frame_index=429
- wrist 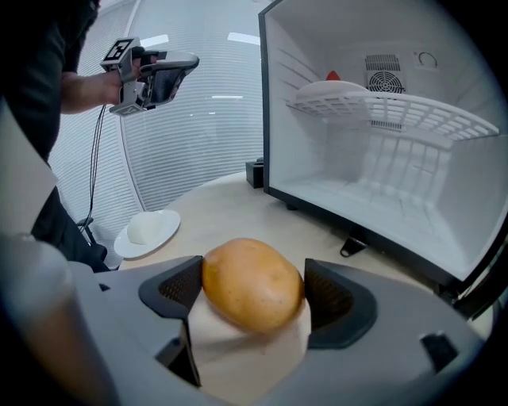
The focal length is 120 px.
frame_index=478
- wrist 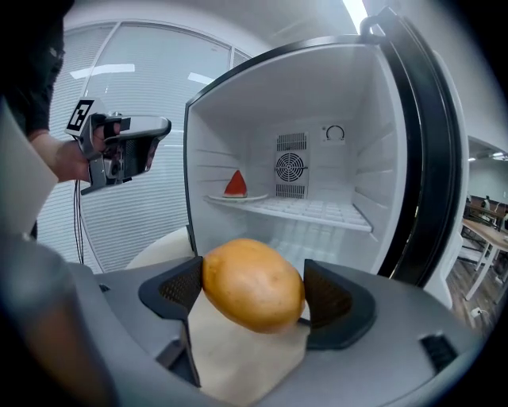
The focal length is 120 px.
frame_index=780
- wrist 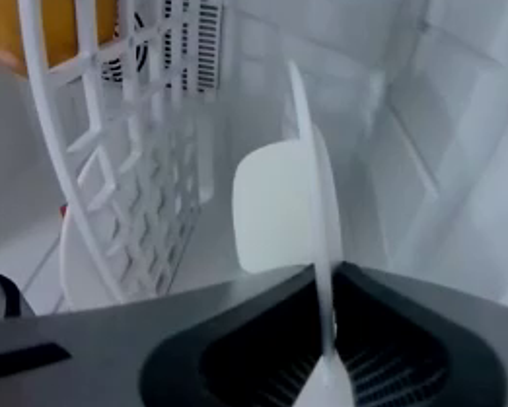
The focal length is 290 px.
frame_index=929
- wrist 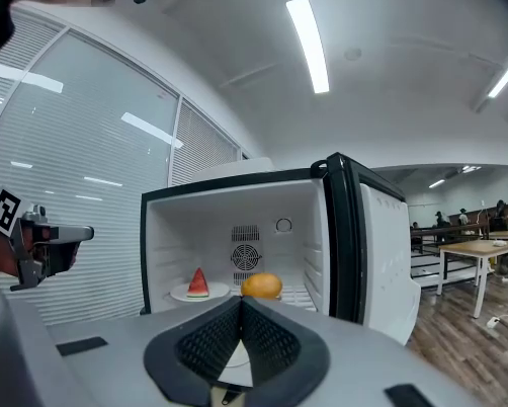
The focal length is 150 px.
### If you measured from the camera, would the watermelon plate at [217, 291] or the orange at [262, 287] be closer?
the orange

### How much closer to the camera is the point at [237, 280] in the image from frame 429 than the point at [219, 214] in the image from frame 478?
30 cm

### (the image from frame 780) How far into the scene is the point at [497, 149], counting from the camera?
approx. 8 cm

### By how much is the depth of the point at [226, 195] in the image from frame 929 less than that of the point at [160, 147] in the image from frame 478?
32 cm

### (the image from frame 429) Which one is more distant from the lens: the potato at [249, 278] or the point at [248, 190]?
the point at [248, 190]

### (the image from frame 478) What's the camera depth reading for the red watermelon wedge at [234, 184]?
approx. 28 cm

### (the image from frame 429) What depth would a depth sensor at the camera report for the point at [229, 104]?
approx. 61 cm

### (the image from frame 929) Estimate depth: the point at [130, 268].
approx. 65 cm

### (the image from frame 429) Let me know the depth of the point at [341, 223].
approx. 15 cm

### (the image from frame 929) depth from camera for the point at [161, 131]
approx. 100 cm

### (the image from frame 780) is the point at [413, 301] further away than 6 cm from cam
yes

